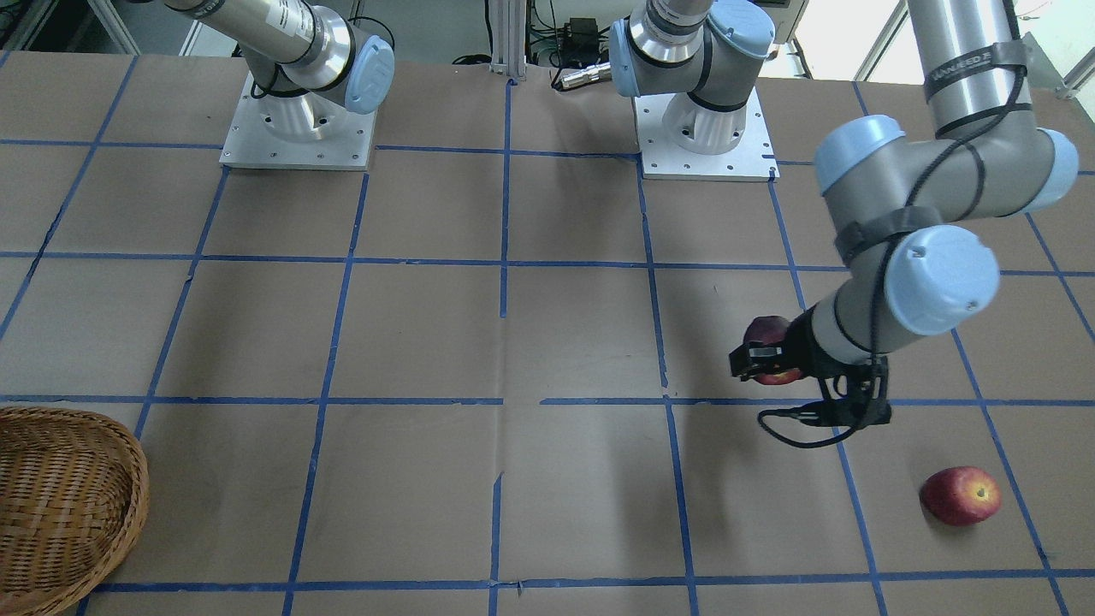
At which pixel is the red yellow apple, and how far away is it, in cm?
(955, 495), 75.8 cm
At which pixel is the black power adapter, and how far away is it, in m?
(581, 34), 2.223 m
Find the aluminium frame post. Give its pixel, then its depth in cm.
(508, 16), 108.5 cm
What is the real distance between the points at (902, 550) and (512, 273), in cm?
66.6
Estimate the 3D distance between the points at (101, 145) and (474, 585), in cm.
99.3
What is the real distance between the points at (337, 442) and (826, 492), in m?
0.668
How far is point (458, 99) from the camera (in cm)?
115.4
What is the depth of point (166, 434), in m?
0.805
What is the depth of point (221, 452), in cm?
79.9
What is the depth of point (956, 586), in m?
0.756
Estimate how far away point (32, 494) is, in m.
0.742
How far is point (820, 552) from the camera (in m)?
0.769
